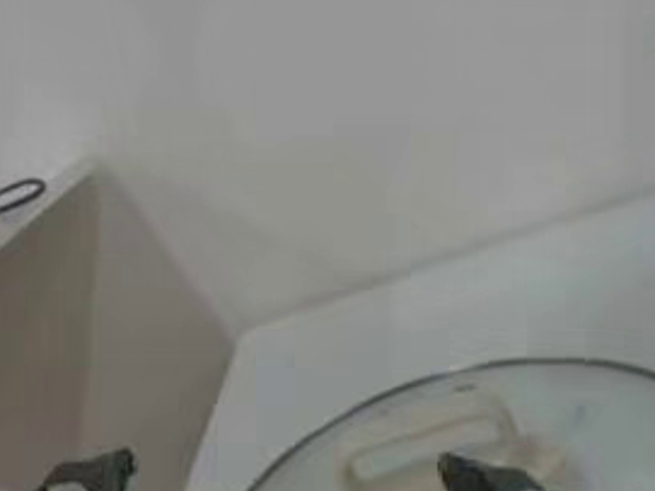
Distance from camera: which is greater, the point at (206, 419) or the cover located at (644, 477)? point at (206, 419)
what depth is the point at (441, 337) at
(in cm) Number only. 57.6
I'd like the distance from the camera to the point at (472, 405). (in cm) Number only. 38.5
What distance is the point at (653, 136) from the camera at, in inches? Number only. 25.5
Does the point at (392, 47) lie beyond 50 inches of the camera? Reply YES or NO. NO.
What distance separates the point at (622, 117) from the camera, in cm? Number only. 64.5
